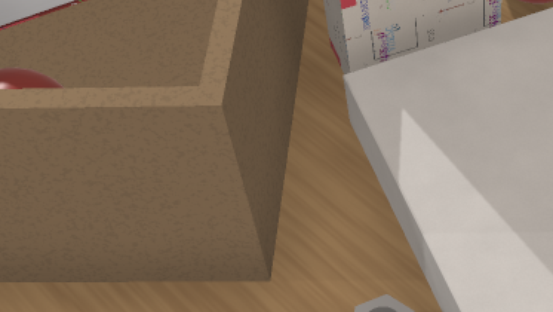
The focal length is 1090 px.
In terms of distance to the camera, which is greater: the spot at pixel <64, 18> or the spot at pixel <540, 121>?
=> As for the spot at pixel <64, 18> and the spot at pixel <540, 121>, the farther away is the spot at pixel <64, 18>.
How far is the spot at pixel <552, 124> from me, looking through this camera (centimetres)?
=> The spot at pixel <552, 124> appears at a camera distance of 49.3 cm.
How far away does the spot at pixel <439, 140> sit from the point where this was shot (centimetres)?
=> The picture puts the spot at pixel <439, 140> at a depth of 49.7 cm.
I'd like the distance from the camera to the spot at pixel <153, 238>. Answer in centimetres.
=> Relative to the camera, the spot at pixel <153, 238> sits at a depth of 48.8 cm.
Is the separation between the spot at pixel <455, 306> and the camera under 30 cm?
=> No.
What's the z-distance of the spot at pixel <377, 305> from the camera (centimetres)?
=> The camera sees the spot at pixel <377, 305> at a depth of 47.2 cm.
